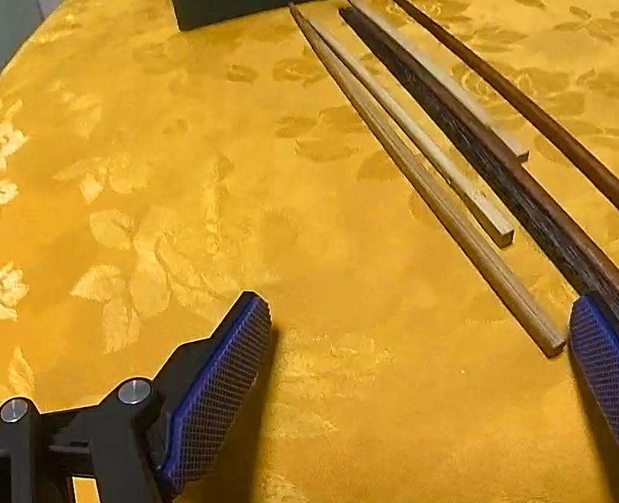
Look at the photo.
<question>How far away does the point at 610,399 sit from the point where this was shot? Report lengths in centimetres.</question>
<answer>The camera is 7.9cm from the point at 610,399.</answer>
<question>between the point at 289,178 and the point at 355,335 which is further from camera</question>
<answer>I'd go with the point at 289,178.</answer>
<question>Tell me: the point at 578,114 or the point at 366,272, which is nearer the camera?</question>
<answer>The point at 366,272 is nearer the lens.</answer>
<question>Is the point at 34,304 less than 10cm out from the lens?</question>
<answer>No.</answer>
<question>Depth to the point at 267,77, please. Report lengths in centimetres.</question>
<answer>Around 22.6cm.</answer>
